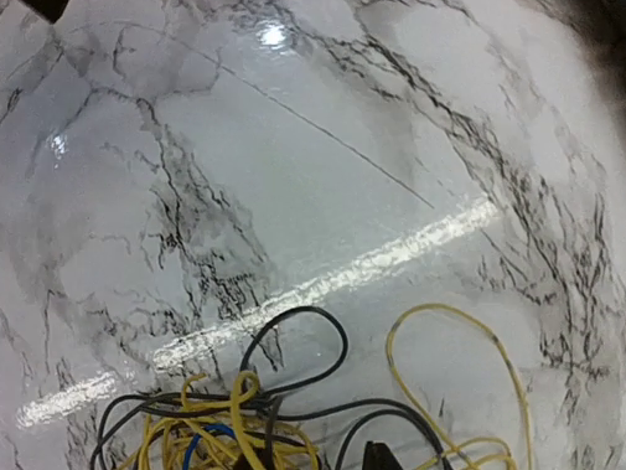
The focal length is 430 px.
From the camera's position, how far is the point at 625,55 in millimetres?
143

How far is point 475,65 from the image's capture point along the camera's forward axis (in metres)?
0.175

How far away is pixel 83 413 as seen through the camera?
0.158 meters

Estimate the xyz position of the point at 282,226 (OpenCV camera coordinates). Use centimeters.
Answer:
(-1.2, -0.3, 16.7)

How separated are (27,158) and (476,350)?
22.7cm

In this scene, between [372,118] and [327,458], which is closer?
[327,458]

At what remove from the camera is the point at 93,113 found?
0.604 feet

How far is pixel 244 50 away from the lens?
184 millimetres

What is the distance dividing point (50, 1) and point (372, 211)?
0.139 meters

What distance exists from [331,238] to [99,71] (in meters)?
0.145

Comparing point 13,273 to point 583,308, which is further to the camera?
point 13,273

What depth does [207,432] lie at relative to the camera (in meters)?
0.149

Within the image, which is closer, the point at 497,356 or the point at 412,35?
the point at 497,356

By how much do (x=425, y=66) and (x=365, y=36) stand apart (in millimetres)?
31

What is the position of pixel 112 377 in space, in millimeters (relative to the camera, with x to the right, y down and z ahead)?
(-85, 60, 161)

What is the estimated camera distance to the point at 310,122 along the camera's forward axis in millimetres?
175

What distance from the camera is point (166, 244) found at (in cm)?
16.9

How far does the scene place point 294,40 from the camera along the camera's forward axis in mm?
183

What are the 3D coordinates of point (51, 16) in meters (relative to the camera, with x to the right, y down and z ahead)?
(-0.086, -0.072, 0.110)

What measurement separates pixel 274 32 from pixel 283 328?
0.132 m

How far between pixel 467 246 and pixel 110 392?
6.28 inches
